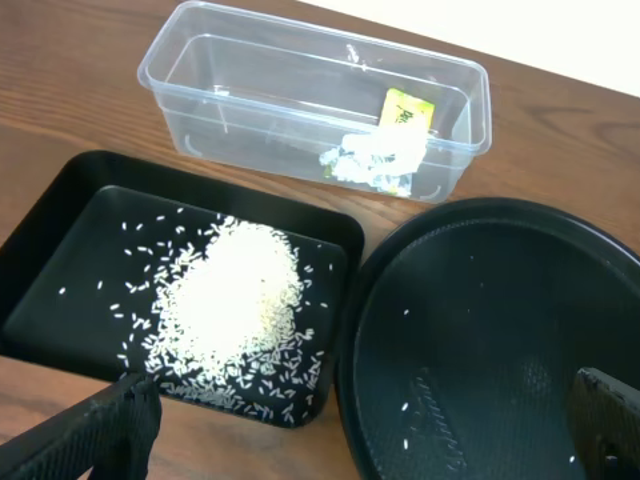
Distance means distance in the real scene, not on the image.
**The spot at pixel x=382, y=198 to the spot at pixel x=323, y=379, how far?**
20.1 cm

**Less than 30 cm from the camera: is that where the spot at pixel x=150, y=128 is? Return a boolean.**
false

**Compare the depth of the spot at pixel x=458, y=416 and the spot at pixel x=416, y=123; which is closer to the camera?**
the spot at pixel x=458, y=416

**Can you estimate how far the spot at pixel x=458, y=416 is from the spot at pixel x=398, y=348?**
7.3 cm

